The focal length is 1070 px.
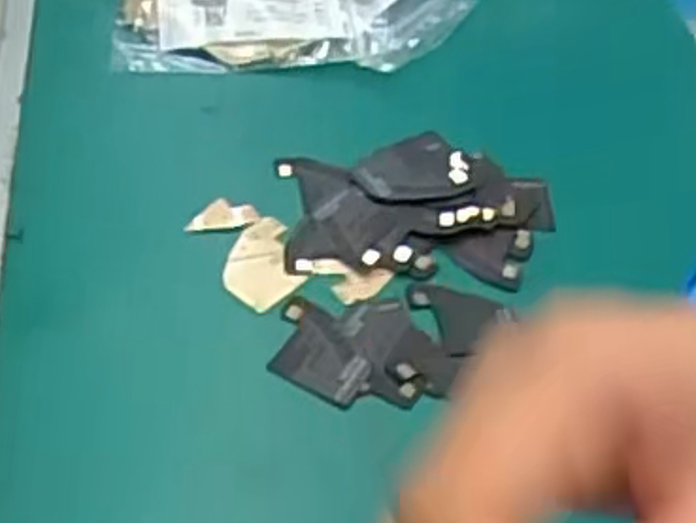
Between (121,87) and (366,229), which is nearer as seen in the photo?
(366,229)

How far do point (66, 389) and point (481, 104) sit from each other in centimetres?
25.3

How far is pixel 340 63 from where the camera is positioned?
454 mm

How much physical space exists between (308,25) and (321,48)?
13mm

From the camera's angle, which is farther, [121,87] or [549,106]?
[549,106]

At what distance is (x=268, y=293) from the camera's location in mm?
362

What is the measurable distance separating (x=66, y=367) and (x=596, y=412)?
0.198 m

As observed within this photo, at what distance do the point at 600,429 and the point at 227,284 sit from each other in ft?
0.654

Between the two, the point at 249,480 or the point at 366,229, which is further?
the point at 366,229

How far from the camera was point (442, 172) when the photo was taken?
16.04 inches

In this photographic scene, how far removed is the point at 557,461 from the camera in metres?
0.181

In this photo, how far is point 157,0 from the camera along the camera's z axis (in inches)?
18.35

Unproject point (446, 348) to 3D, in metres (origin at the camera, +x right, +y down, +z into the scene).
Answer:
(0.032, 0.028, 0.354)

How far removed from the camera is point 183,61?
0.449 metres

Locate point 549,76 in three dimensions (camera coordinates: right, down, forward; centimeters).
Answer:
(9.7, -9.0, 52.7)

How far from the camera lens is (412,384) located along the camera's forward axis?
0.341m

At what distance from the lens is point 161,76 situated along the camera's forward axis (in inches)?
17.49

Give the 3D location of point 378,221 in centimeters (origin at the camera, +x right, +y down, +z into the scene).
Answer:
(1.1, -1.4, 38.9)

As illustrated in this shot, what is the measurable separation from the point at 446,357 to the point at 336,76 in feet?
0.512

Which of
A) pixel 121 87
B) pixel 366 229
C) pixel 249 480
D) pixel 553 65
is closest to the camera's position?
pixel 249 480

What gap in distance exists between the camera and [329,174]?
40.8 centimetres

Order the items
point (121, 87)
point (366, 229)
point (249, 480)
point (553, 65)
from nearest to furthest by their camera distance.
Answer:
point (249, 480) → point (366, 229) → point (121, 87) → point (553, 65)

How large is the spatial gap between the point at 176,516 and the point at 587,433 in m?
0.159
